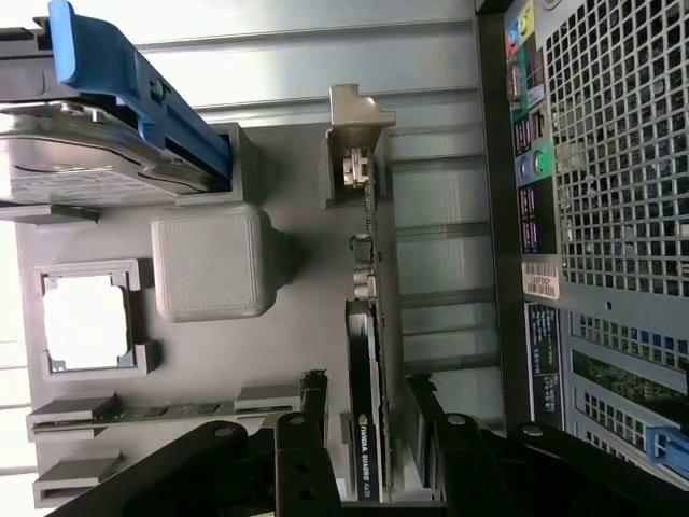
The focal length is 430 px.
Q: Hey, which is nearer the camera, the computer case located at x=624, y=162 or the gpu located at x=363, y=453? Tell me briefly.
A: The computer case, I think.
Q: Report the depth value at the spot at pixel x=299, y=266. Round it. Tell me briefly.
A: 25cm.
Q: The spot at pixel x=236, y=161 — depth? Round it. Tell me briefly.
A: About 20cm.
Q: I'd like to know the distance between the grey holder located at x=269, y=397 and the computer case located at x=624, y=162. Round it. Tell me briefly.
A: My estimate is 19cm.
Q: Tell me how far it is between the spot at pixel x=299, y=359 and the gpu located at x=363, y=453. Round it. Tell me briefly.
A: I get 8cm.
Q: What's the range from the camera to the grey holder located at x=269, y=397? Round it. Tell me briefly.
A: 23cm or so.
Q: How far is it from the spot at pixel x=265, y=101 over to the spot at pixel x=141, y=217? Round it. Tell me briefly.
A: The distance is about 10cm.
